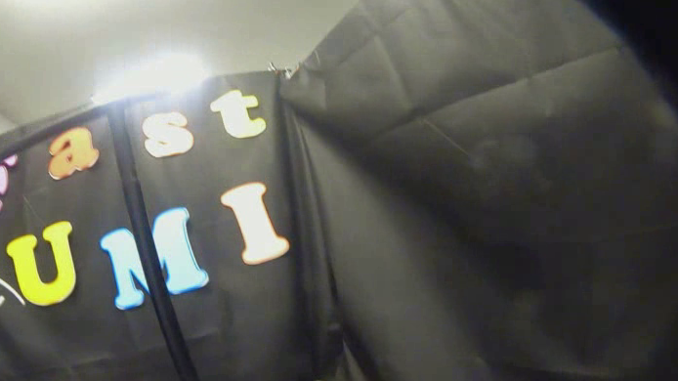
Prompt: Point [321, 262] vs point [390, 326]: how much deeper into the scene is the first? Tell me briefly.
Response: Roughly 20.9cm farther from the camera.

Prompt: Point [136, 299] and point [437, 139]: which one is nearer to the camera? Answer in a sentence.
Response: That would be point [437, 139].

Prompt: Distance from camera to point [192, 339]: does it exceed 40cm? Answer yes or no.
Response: yes

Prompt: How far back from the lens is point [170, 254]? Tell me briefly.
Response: 86.9cm, roughly.

